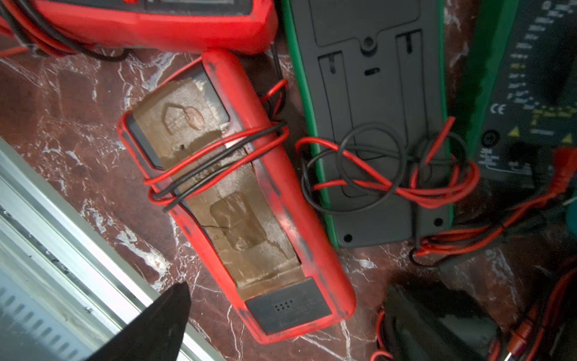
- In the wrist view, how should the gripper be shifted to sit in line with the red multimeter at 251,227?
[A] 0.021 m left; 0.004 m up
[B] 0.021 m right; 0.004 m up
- [A]
